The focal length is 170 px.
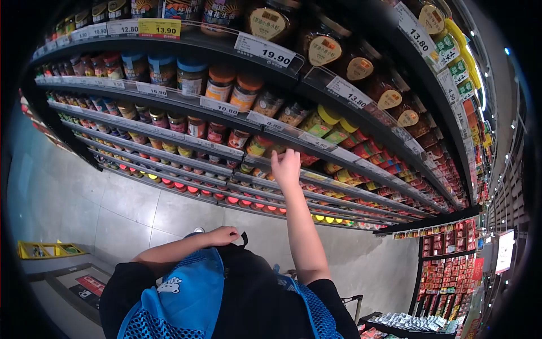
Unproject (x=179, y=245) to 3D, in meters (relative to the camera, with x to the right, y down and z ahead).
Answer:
(-0.238, 0.192, 0.390)

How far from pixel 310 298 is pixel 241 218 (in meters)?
1.24

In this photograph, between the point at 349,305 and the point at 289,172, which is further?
the point at 349,305

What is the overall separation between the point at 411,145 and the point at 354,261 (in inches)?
79.01

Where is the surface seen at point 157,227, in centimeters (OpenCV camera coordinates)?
(-91.0, 44.4, 115.7)

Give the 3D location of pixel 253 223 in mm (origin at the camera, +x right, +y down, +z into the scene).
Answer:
(-132, 436, 1478)

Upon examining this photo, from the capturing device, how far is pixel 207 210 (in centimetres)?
139.6

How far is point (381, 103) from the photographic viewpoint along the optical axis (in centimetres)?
25.8

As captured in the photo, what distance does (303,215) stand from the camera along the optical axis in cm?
43.6

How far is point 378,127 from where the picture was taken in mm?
322

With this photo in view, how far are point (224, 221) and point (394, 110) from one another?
1438 millimetres

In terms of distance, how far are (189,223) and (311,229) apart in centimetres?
117.9

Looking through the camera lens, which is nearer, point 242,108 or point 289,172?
point 242,108

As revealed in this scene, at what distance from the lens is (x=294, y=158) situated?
466mm

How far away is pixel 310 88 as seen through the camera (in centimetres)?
26.0

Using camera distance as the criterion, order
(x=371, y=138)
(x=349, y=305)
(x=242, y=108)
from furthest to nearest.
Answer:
1. (x=349, y=305)
2. (x=371, y=138)
3. (x=242, y=108)

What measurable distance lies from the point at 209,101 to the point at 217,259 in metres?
0.35

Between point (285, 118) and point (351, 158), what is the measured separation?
9.41 inches

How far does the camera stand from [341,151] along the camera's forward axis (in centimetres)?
45.7

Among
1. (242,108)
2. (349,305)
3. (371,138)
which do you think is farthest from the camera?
(349,305)

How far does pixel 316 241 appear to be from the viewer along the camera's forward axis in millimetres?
422

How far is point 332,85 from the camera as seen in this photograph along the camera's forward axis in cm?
25.7
